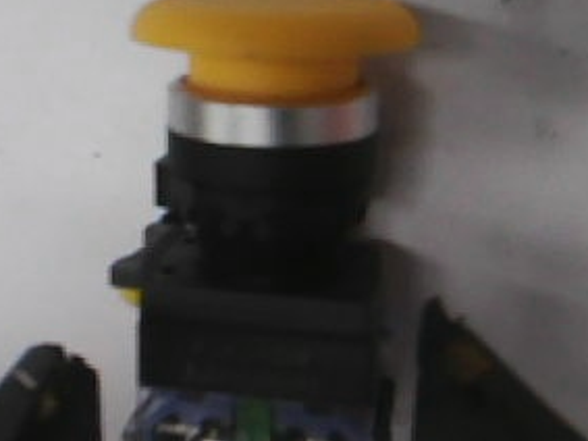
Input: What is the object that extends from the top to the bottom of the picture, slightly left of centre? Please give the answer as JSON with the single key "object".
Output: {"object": "push-button switch"}
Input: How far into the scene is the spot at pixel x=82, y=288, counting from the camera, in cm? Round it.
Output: About 17 centimeters
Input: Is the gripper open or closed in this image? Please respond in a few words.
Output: The gripper is open.
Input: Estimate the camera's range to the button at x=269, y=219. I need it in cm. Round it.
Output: About 13 centimeters
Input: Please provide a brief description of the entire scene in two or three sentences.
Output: A push-button switch with a yellow mushroom-shaped head, a silver ring and a black body lies on a pale, lightly marked surface. Dark gripper fingers are visible at the lower left and lower right edges of the frame. The image is somewhat blurry, and soft shadows fall to the right of the switch.
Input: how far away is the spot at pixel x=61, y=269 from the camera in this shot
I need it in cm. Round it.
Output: About 17 centimeters
